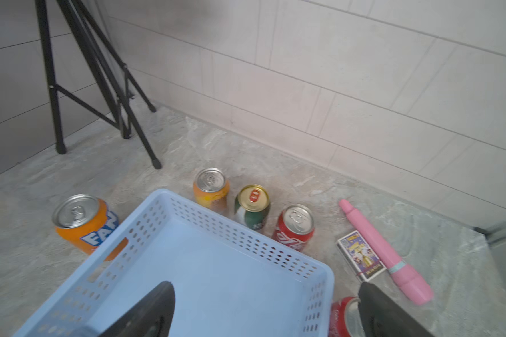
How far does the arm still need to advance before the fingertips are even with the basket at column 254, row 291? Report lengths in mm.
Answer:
about 165 mm
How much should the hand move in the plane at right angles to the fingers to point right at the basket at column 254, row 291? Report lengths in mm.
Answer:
left: 23 mm, down: 234 mm
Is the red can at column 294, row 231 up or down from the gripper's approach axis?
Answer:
down
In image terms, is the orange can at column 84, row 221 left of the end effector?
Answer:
yes
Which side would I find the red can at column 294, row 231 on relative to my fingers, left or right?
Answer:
right
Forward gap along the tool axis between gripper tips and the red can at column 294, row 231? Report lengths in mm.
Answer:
about 180 mm
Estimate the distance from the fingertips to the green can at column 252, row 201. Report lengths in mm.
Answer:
about 237 mm
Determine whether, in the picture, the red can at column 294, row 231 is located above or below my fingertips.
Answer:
above
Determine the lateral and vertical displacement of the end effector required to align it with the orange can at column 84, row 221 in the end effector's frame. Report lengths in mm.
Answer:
left: 255 mm, down: 79 mm
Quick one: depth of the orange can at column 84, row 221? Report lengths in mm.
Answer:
about 269 mm
